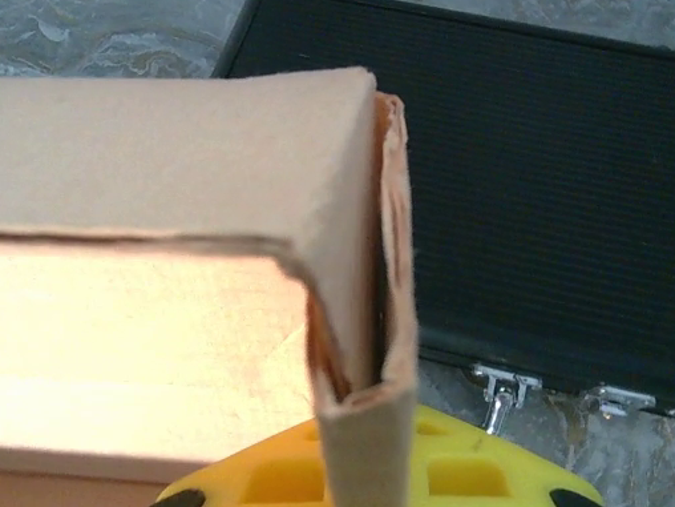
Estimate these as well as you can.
So is the surface at (x=641, y=394) further from the camera than 10 cm, would you say?
=> Yes
If I'm looking through this camera, how far away is the surface at (x=428, y=379)? Answer in a sentence.
=> The camera's distance to the surface at (x=428, y=379) comes out to 28.7 cm.
depth from camera for the surface at (x=583, y=52)
Answer in a sentence.
=> The z-distance from the camera to the surface at (x=583, y=52) is 28.9 cm.
I need to know if the black case at (x=514, y=169) is closer than 10 cm to the camera.
=> No
